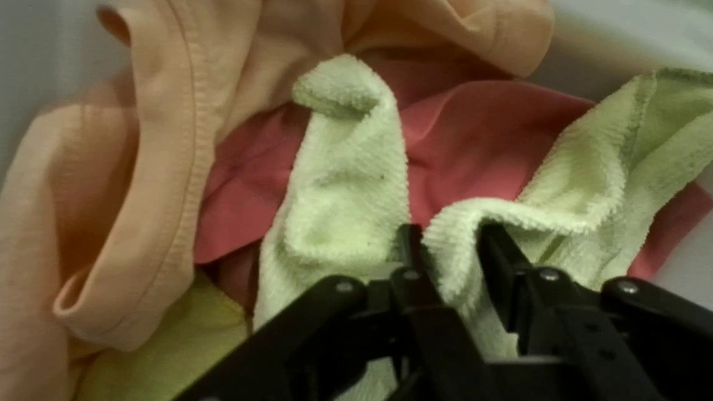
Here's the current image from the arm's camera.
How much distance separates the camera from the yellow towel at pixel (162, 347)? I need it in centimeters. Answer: 17.8 cm
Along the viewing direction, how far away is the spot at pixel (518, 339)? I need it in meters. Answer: 0.137 m
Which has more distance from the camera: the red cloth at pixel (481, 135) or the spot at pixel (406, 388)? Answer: the red cloth at pixel (481, 135)
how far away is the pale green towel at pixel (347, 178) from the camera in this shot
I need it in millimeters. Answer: 160 mm
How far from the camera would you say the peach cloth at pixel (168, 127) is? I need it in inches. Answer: 5.3 in
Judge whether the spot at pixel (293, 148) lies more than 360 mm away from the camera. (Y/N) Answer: N
